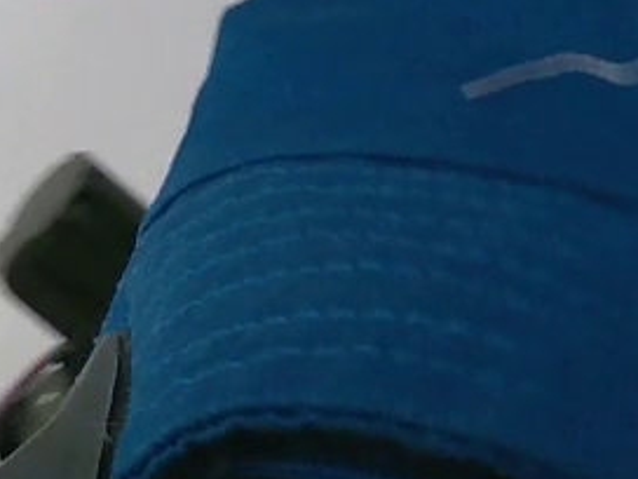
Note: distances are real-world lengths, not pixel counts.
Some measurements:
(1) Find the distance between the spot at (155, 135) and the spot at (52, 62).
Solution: Straight line: 9.3 cm.
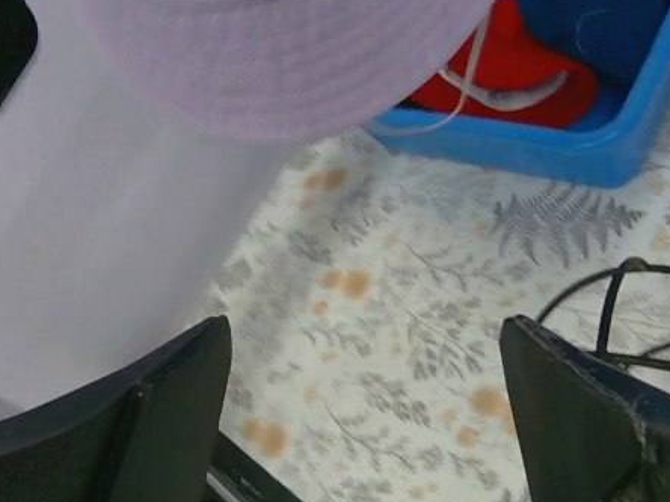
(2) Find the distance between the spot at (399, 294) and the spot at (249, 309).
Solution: Straight line: 23.0 cm.
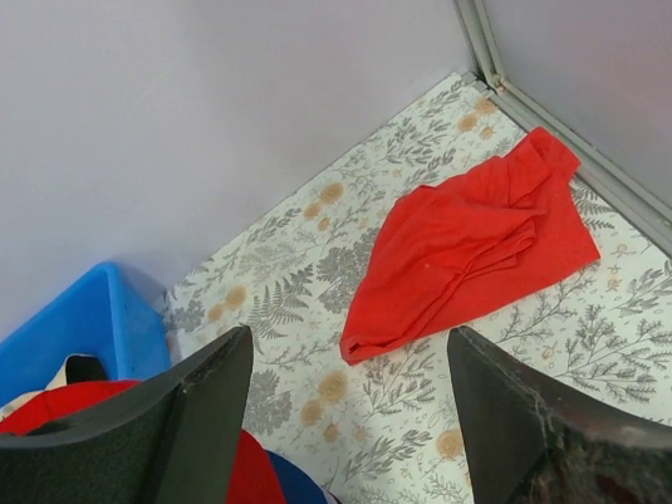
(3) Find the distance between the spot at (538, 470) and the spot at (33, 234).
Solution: Straight line: 76.0 cm.
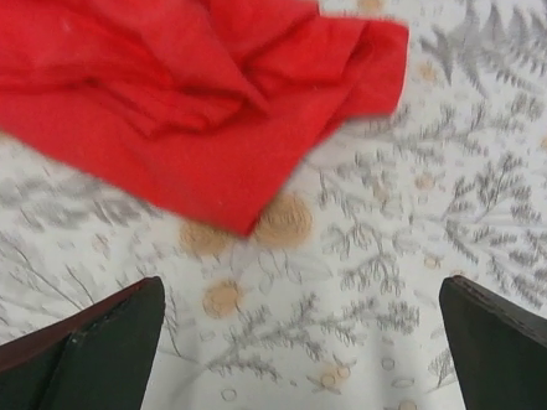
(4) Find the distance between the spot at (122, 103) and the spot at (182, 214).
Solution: Straight line: 8.0 cm.
